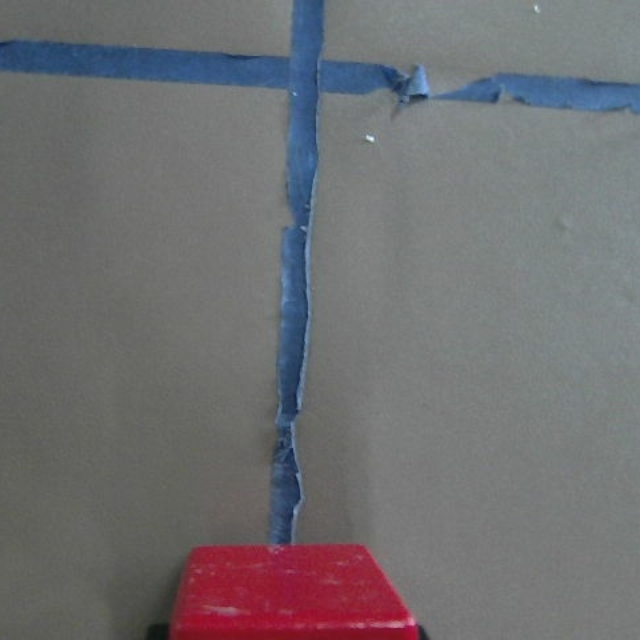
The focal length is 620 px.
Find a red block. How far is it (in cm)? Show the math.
Pixel: (291, 592)
Edges: (179, 592), (396, 592)
Span in pixels = 396 − 179 = 217 px
Real span ≈ 4.8 cm
Depth = focal length × real span ÷ span in pixels = 620 × 4.8 ÷ 217 = 13.7 cm
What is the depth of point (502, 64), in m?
0.192
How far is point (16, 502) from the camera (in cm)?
17.6
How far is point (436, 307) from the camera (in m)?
0.186
